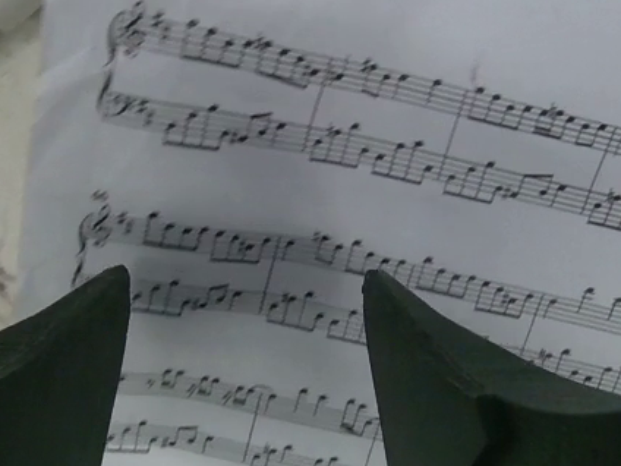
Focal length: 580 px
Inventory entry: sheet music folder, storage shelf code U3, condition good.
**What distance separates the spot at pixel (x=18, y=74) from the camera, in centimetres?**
Around 15.3 centimeters.

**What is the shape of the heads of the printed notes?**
The note heads are small, filled ovals.

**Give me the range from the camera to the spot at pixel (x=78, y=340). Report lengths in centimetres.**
Around 10.7 centimeters.

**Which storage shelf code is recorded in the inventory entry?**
Shelf code U3

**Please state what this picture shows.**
The picture shows a sheet of printed music viewed from above, with two dark gripper fingers at the lower edge of the frame.

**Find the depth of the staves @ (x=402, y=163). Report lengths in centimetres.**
Around 16.5 centimeters.

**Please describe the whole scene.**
A pale sheet of paper printed with rows of musical notation fills most of the view and is slightly tilted. Two dark gripper fingers extend into the lower part of the image, one on the left and one on the right. A light-coloured surface is partly visible along the left edge.

